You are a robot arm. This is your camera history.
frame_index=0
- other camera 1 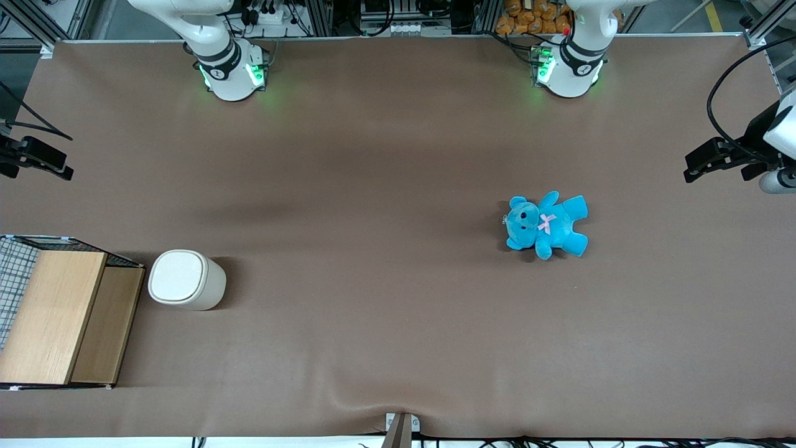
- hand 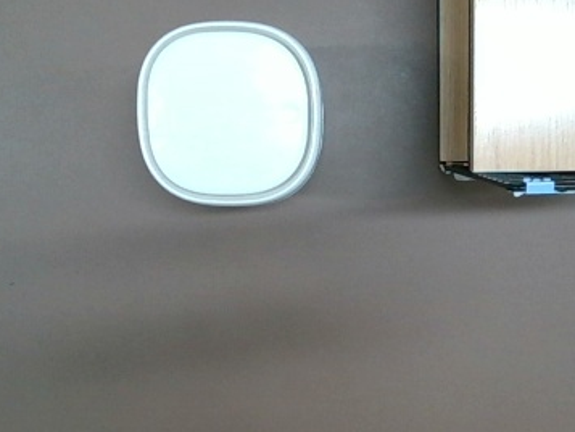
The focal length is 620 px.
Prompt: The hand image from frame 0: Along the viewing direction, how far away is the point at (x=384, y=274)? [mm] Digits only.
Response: 592

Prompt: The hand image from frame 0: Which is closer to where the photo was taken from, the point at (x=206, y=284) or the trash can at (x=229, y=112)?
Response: trash can at (x=229, y=112)

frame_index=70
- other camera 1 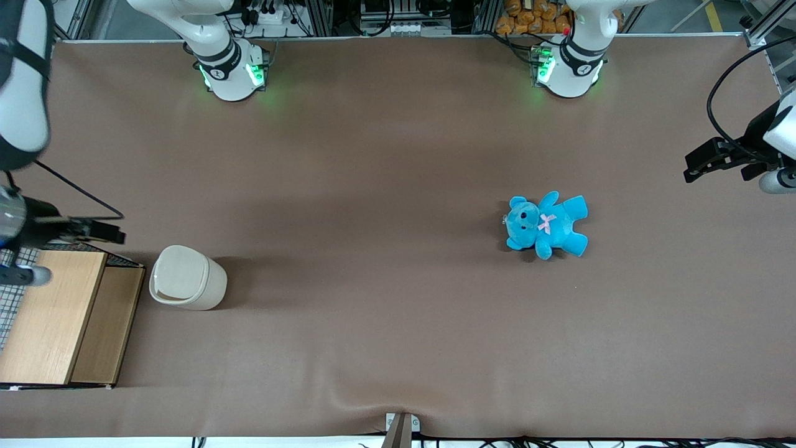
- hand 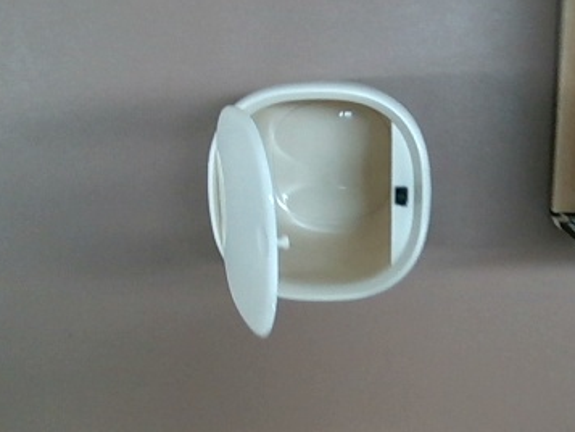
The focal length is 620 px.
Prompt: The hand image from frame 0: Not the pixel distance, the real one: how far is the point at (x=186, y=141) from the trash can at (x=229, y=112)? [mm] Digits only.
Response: 37

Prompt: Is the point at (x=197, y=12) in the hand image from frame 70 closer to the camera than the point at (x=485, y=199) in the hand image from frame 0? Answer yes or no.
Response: yes

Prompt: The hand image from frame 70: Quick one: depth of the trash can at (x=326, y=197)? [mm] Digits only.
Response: 502

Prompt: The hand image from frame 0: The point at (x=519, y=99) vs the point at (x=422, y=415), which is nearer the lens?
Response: point at (x=519, y=99)

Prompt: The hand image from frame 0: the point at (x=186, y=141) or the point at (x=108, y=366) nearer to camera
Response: point at (x=186, y=141)

